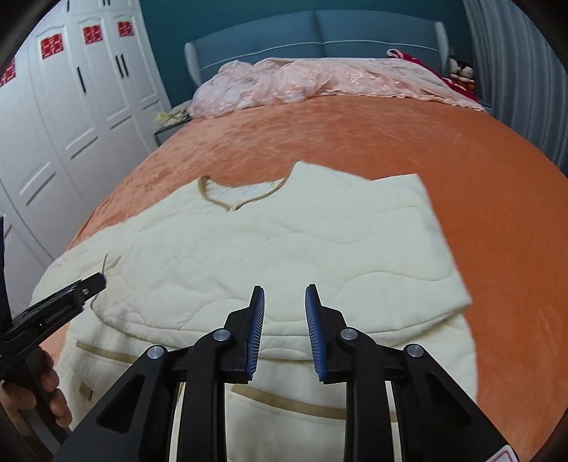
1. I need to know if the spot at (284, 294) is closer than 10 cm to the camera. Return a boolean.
false
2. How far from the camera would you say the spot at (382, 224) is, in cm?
21.8 cm
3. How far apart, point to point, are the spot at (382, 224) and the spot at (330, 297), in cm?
10.0 cm
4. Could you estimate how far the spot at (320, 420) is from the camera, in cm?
11.2 cm
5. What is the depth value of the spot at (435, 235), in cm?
18.7 cm
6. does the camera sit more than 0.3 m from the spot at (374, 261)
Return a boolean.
false
